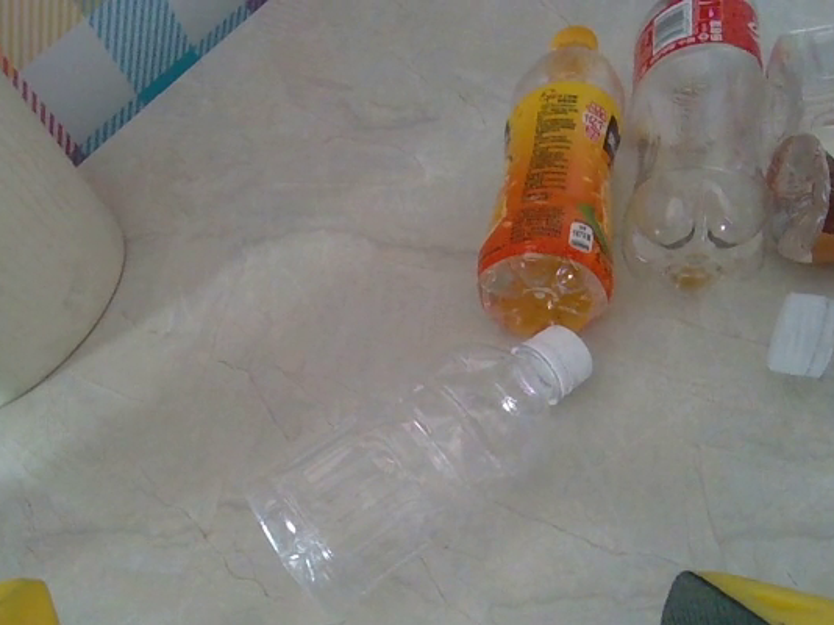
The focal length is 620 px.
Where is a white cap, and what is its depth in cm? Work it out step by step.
Pixel: (806, 328)
Edges: (795, 374), (815, 296)
Apparent size = √((815 − 795)² + (374 − 296)²) = 81 px
Real size ≈ 3.1 cm
Distance = focal length × real size ÷ apparent size = 620 × 3.1 ÷ 81 = 23.7 cm
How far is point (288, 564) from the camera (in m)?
0.279
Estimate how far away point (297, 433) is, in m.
0.337
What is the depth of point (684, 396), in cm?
27.6
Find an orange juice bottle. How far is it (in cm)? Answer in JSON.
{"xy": [547, 274], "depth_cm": 27.7}
